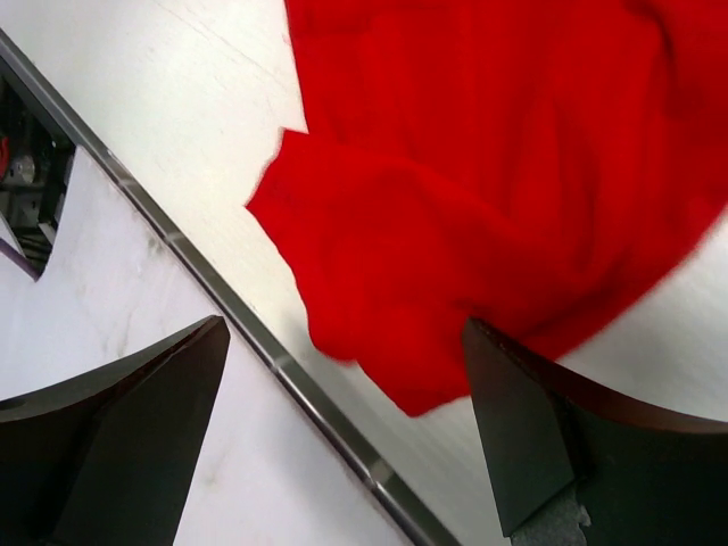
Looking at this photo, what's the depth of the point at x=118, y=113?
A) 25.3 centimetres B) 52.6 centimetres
A

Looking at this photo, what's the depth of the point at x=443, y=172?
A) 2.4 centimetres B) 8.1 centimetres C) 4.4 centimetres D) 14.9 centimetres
D

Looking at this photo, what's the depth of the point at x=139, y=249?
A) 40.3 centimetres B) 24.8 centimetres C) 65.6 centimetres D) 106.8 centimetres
B

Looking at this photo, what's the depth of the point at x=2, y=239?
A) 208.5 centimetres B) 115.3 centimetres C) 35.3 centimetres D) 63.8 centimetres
C

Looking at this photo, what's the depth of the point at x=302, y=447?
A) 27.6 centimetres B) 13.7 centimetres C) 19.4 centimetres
C

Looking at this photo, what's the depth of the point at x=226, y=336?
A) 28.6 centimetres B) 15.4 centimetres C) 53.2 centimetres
B

